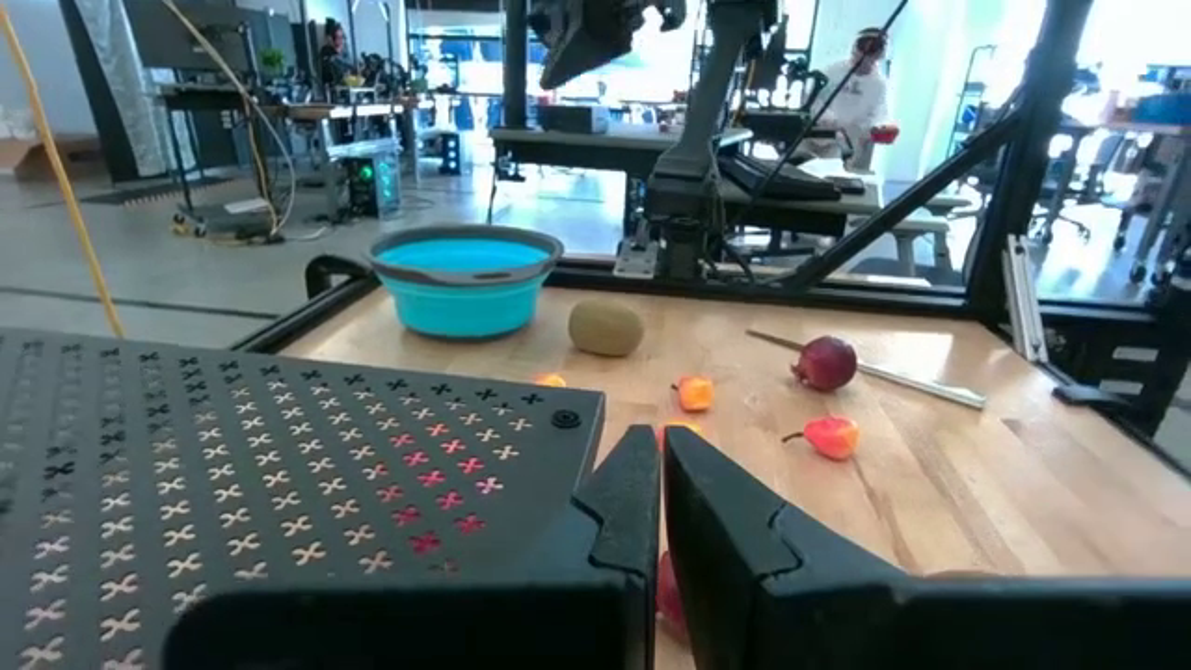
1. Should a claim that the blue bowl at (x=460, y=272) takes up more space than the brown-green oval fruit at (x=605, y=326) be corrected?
no
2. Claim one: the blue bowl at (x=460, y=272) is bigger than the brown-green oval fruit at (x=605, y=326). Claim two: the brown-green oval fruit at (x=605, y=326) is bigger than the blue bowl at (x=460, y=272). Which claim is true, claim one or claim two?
claim one
